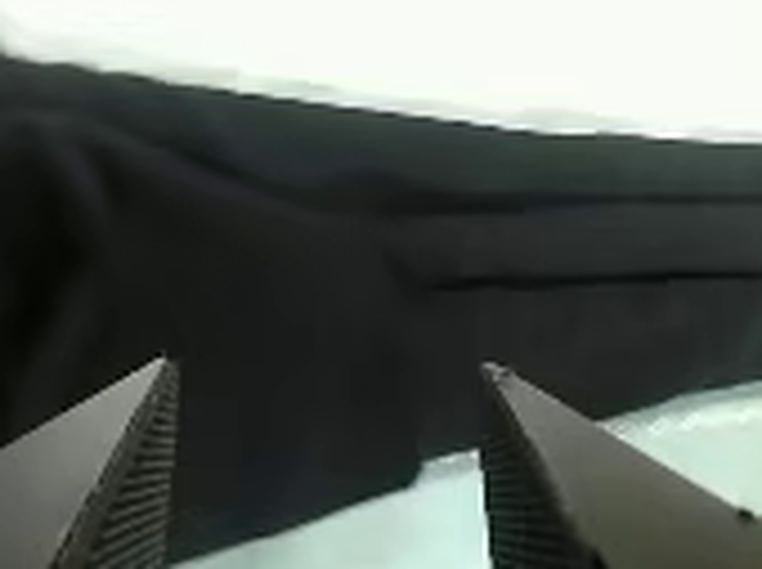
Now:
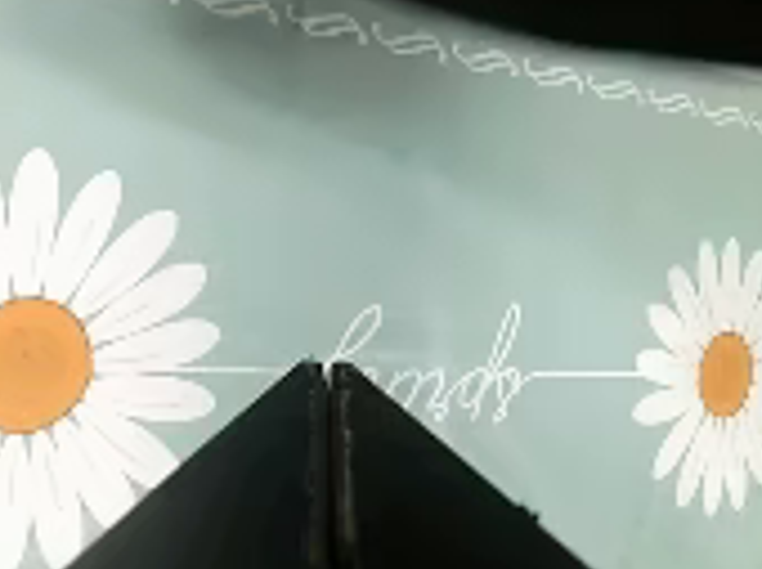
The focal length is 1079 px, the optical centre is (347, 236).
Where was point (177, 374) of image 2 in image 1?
out of view
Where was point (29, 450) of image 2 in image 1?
out of view
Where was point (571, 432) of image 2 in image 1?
out of view
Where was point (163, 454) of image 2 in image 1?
out of view
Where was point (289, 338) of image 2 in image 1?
out of view
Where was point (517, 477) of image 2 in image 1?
out of view
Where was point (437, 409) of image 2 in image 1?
out of view
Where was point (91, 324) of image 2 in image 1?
out of view
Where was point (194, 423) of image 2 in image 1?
out of view
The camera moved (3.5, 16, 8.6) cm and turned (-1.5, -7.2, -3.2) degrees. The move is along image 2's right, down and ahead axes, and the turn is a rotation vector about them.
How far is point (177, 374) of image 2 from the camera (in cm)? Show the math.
Same point in image 1: out of view, so can't triangulate
Estimated depth ≈ 32.9 cm
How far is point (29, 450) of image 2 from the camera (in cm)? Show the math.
Same point in image 1: out of view, so can't triangulate
Estimated depth ≈ 30.4 cm
